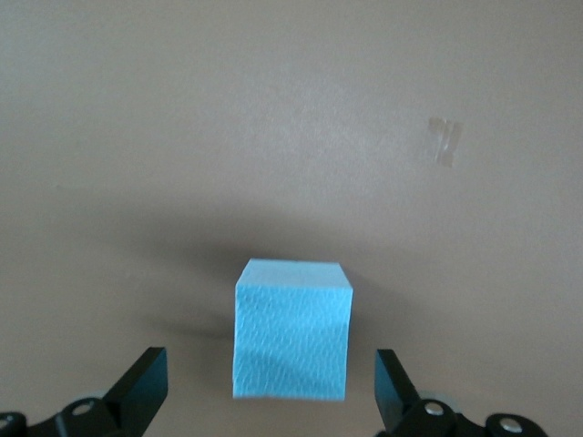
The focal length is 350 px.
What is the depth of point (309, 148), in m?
0.22
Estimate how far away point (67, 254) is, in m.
0.23
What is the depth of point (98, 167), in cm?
22.1
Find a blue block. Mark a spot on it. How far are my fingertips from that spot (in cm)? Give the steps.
Where the fingertips would meet: at (272, 355), depth ≈ 16.4 cm
Blue block: at (292, 304), depth ≈ 16.8 cm
Ahead = object depth - fingertip depth = 16.8 - 16.4 = 0.4 cm
Right of the fingertips ≈ 1.0 cm
Down from the fingertips ≈ -2.3 cm
Distance = sqrt(ahead^2 + right^2 + down^2) = sqrt(0.4^2 + 1.0^2 + (-2.3)^2) = 2.5 cm
